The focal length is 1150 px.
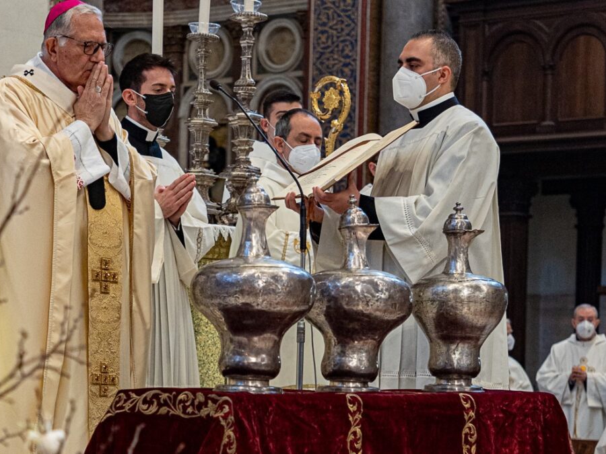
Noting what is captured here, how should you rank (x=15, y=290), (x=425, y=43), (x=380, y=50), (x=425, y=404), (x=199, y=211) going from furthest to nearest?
(x=380, y=50) > (x=199, y=211) > (x=425, y=43) > (x=15, y=290) > (x=425, y=404)

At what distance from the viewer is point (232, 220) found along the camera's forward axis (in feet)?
19.2

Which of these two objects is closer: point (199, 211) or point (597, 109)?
point (199, 211)

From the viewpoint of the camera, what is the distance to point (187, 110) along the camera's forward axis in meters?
12.5

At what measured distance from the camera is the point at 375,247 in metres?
4.17

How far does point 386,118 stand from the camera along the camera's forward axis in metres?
10.4

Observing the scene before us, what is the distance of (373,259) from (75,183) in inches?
43.6

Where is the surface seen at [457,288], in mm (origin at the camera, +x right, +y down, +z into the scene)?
(440, 176, 3289)

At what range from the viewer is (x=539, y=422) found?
323 centimetres

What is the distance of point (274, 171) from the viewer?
597cm

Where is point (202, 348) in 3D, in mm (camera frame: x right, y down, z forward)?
(-483, 585, 5520)

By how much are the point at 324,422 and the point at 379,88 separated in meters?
8.16

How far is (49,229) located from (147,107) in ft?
4.68

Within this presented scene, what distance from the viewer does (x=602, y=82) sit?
11.0 m

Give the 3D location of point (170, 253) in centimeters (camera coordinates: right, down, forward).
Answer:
(-55, 11, 482)

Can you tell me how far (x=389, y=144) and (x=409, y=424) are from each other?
4.49ft

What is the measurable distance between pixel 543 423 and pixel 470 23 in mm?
8621

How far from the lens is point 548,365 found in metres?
12.4

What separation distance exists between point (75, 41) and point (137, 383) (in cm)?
120

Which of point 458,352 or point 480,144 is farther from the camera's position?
point 480,144

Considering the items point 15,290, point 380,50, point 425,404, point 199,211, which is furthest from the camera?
point 380,50

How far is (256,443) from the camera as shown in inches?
99.4

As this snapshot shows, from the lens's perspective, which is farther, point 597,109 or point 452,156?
point 597,109
